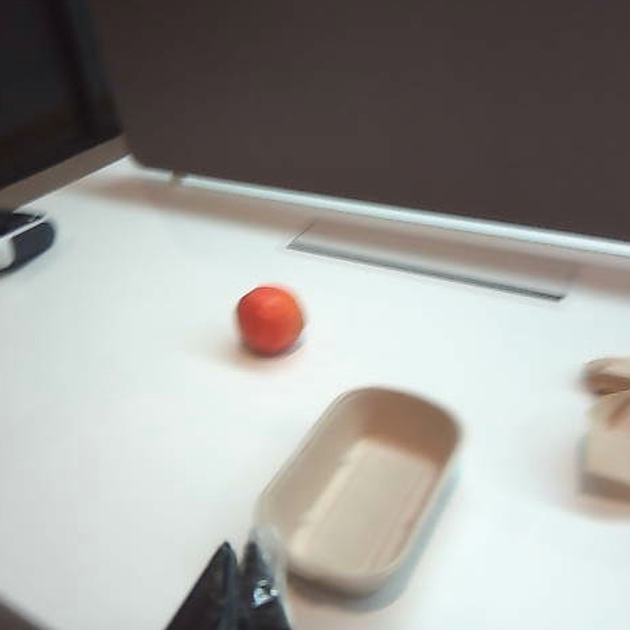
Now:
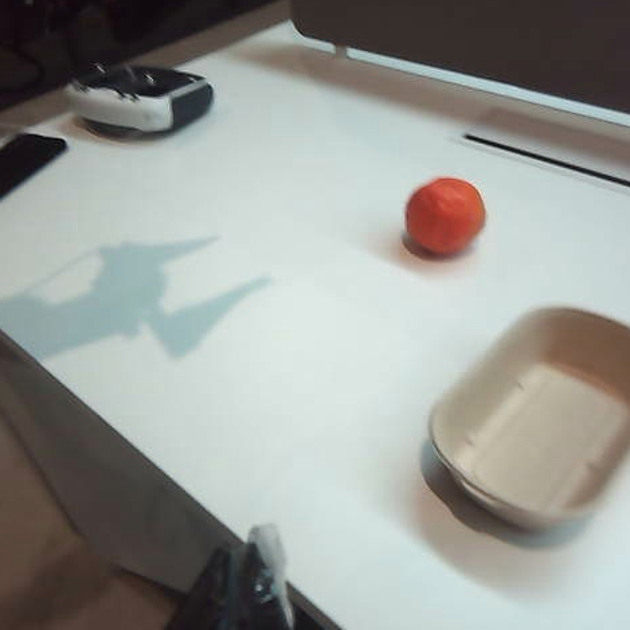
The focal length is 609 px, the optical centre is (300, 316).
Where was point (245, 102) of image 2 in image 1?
[87, 233]
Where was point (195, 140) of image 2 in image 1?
[37, 273]
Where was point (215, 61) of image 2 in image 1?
[59, 196]
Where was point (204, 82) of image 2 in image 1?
[42, 220]
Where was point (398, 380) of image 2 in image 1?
[238, 476]
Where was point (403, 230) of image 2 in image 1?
[235, 335]
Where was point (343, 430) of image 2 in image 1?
[188, 534]
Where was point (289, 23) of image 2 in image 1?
[129, 156]
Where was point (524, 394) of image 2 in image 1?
[349, 469]
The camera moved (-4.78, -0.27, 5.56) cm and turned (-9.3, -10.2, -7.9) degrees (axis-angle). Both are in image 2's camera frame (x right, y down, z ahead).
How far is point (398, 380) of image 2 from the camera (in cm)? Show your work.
Same point in image 1: (238, 476)
Lens distortion: small
Without the rotation = (238, 476) rotated by (9.3, 10.2, 7.9) degrees = (333, 371)
Parallax in x = 333 - 398 = -65 px
Pixels from centre = 333 - 300 = 33 px
Depth = (focal length · move right - pixels from centre · move ahead) / parallax = (609 · (-4.78) - 33 · 5.56) / (-65) = (-2911.02 - 183.48) / (-65) = -3094.5 / (-65) = 47.6 cm
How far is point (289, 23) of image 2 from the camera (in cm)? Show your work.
Same point in image 1: (129, 156)
Lens distortion: small
Without the rotation = (129, 156) rotated by (9.3, 10.2, 7.9) degrees = (266, 36)
Parallax in x = 266 - 289 = -23 px
Pixels from centre = 266 - 300 = -34 px
Depth = (focal length · move right - pixels from centre · move ahead) / parallax = (609 · (-4.78) - (-34) · 5.56) / (-23) = (-2911.02 - (-189.04)) / (-23) = -2721.98 / (-23) = 118.3 cm
